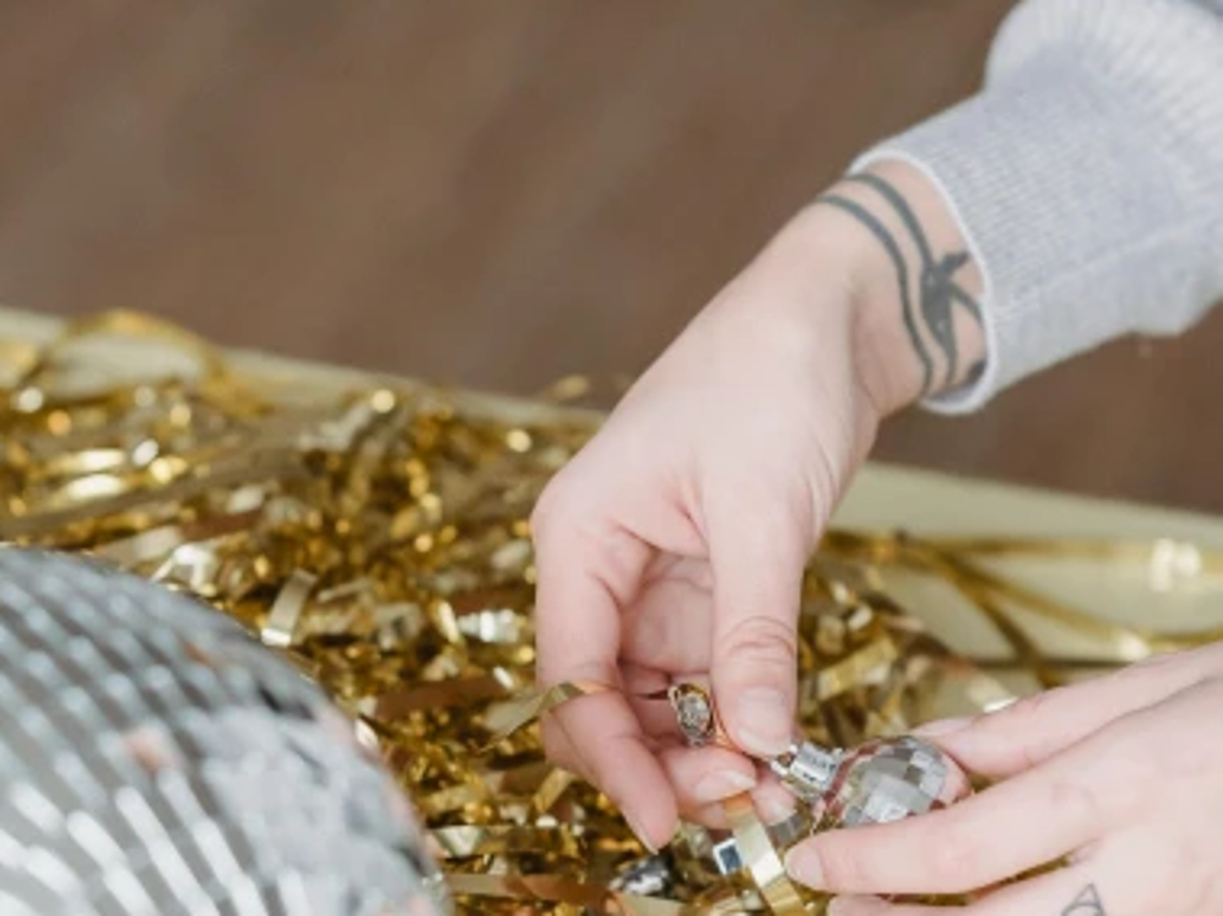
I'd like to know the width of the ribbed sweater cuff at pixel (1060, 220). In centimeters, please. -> 8.8 centimeters
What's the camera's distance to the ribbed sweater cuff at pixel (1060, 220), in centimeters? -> 112.0 centimeters
